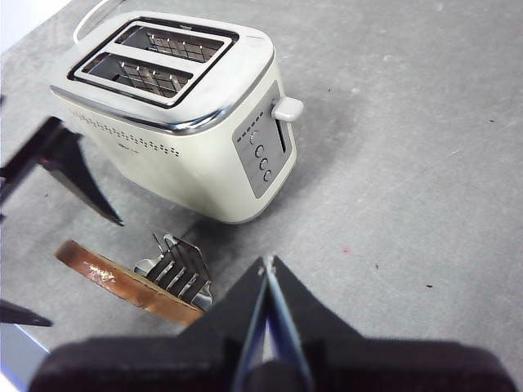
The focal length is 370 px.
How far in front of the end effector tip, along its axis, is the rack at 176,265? 27.1 cm
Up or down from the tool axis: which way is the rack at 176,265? down
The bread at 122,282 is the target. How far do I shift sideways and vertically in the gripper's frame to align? 11.1 cm left and 9.1 cm down
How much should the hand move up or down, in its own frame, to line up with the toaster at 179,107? 2.6 cm up
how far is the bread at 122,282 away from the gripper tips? 19.6 cm
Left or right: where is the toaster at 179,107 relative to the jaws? left
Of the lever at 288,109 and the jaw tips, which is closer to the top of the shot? the lever at 288,109
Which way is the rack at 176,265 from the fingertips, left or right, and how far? 10.9 cm left
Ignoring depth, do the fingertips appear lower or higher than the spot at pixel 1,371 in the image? higher
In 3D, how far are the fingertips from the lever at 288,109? 26.7 cm
